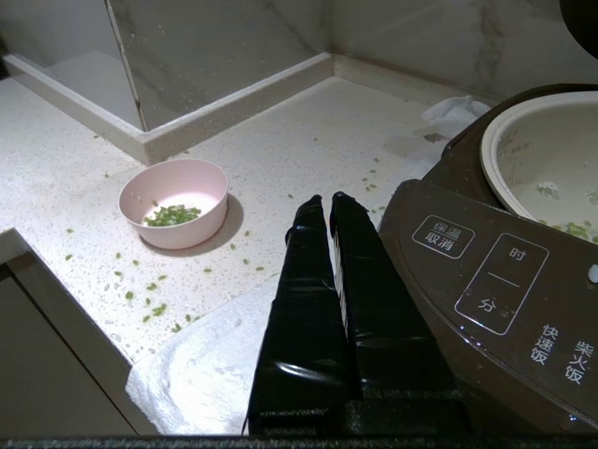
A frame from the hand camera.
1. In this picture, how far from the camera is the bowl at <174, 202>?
about 19.0 inches
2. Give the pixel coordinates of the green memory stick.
not in the image
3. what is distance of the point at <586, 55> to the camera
about 19.9 inches
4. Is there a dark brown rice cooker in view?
yes
